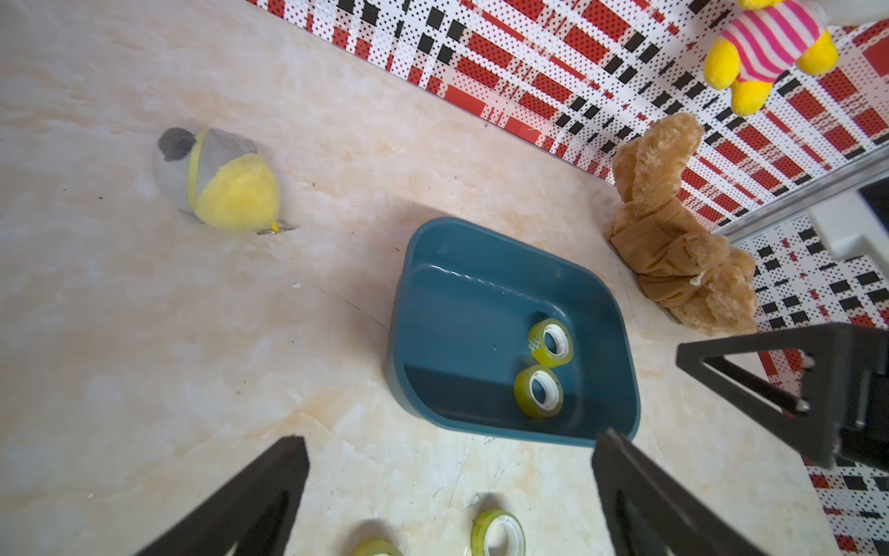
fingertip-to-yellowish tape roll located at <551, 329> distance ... 28.3 centimetres
